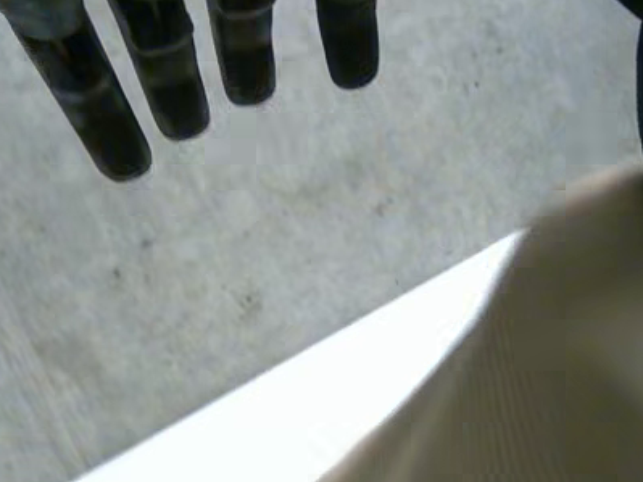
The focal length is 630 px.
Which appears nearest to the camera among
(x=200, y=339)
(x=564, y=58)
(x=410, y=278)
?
(x=200, y=339)

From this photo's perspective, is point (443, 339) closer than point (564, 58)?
Yes

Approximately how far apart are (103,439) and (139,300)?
13.0 cm

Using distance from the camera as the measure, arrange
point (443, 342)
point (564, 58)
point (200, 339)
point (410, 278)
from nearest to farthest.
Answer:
1. point (443, 342)
2. point (200, 339)
3. point (410, 278)
4. point (564, 58)

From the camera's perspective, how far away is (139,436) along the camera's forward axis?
0.587m

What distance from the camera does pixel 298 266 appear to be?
0.698 metres

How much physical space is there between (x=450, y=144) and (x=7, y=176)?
522 millimetres

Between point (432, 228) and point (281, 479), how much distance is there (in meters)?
0.487

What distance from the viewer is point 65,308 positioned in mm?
569

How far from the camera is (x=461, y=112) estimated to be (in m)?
0.855

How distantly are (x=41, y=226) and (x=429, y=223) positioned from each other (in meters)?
0.448

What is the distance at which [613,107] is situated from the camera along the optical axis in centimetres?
104.4

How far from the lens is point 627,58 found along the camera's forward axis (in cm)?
108.1

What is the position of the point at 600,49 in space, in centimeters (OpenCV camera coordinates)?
(45.8, -31.5, 103.9)

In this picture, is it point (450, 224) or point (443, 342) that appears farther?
point (450, 224)

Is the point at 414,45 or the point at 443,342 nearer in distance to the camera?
the point at 443,342

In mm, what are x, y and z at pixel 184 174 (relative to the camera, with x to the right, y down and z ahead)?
(-134, -64, 642)

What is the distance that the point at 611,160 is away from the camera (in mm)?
1028

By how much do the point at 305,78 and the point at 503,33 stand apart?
352 mm

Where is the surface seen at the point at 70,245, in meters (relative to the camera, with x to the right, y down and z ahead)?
(-0.223, 0.005, 0.578)

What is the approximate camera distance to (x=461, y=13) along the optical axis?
0.873m

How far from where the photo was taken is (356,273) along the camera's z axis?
73.7 cm

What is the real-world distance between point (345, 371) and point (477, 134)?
0.453 metres
